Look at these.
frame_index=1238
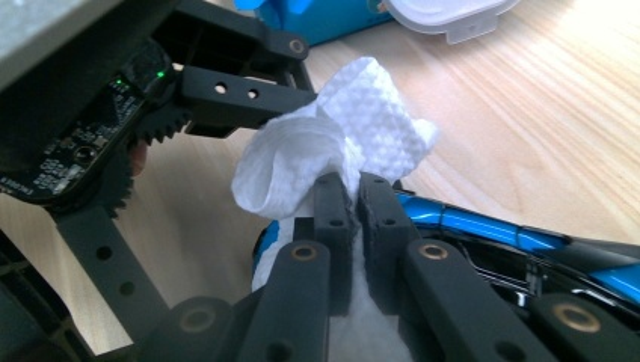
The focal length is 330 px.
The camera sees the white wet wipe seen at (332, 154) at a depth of 88 millimetres.
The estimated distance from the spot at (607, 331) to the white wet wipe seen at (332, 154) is 63 millimetres.
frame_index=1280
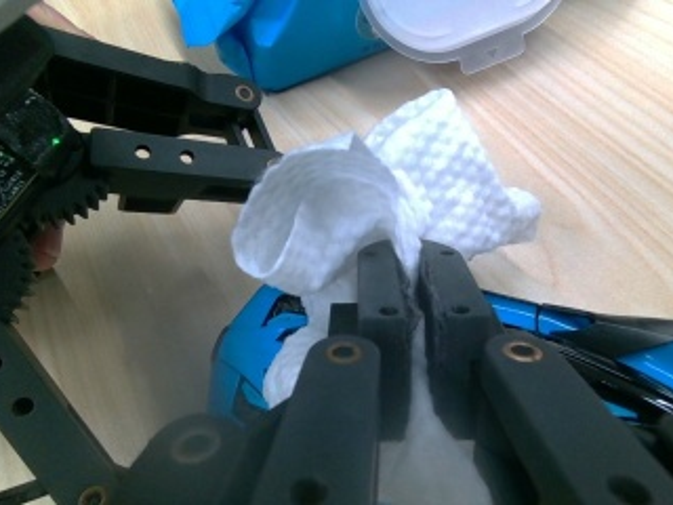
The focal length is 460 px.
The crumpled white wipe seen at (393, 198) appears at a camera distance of 88 millimetres.
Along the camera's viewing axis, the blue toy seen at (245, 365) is 116 millimetres out.
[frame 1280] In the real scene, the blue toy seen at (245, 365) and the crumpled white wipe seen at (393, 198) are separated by 58 millimetres, point to point.
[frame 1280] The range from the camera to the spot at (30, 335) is 176 millimetres.
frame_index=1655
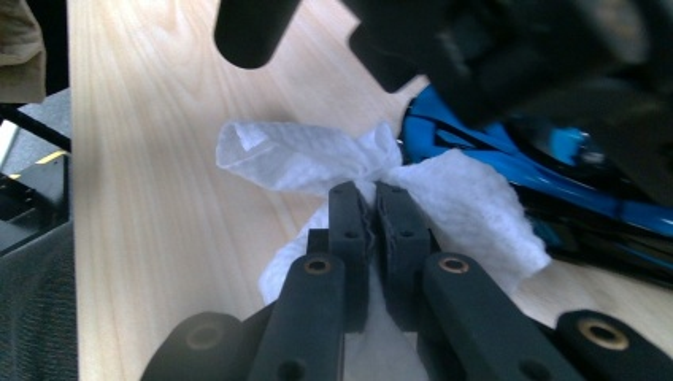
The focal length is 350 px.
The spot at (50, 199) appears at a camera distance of 1147 millimetres.
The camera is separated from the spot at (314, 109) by 154 millimetres.
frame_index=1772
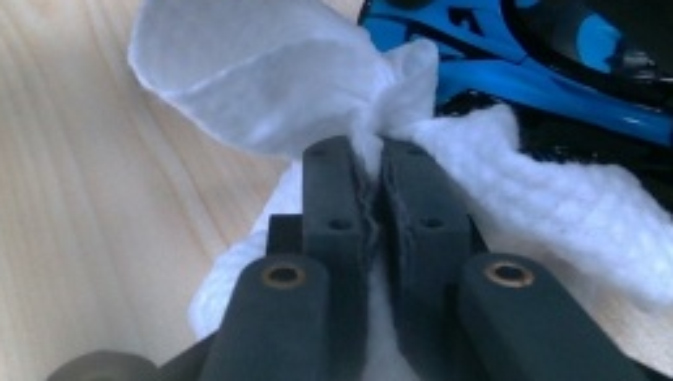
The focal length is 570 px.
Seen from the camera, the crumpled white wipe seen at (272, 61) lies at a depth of 85 millimetres.
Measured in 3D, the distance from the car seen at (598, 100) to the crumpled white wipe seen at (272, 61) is 54 millimetres.
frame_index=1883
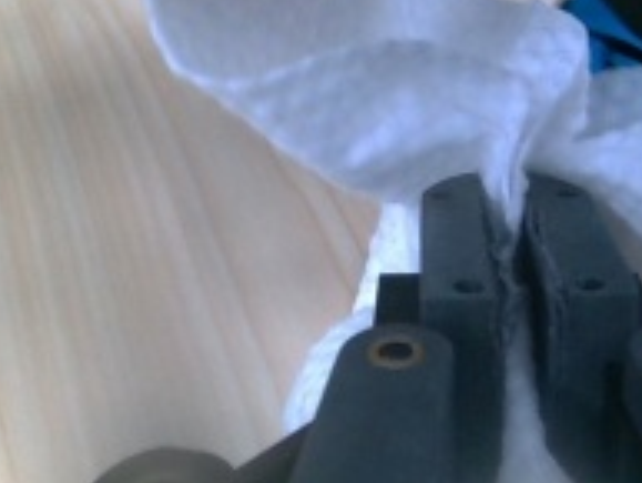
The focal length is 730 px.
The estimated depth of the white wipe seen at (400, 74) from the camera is 87 millimetres.
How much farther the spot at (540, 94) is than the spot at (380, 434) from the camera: 29 millimetres.
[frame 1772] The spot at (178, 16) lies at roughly 84 millimetres from the camera.
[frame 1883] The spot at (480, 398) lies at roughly 70 millimetres from the camera.
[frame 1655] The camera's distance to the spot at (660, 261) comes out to 84 millimetres.
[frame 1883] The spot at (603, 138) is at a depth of 80 millimetres.
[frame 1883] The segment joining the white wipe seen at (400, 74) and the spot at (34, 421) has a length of 99 millimetres.
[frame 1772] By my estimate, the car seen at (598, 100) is 94 millimetres from the camera.
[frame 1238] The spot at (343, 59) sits 187 millimetres from the camera.
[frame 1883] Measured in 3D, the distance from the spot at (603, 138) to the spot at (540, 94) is 10 millimetres.
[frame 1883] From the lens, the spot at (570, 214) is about 77 millimetres away.
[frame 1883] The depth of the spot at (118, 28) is 193 millimetres.
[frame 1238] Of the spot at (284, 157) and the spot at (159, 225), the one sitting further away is the spot at (159, 225).
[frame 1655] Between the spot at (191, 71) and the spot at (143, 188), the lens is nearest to the spot at (143, 188).
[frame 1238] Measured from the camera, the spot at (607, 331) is 50 millimetres away.
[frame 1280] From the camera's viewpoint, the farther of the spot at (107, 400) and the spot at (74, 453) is the spot at (107, 400).
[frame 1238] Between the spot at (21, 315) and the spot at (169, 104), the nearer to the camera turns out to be the spot at (21, 315).
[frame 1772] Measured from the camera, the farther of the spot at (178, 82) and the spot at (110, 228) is the spot at (110, 228).
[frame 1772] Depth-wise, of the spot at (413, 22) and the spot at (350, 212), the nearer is the spot at (350, 212).
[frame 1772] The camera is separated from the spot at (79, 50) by 162 millimetres.
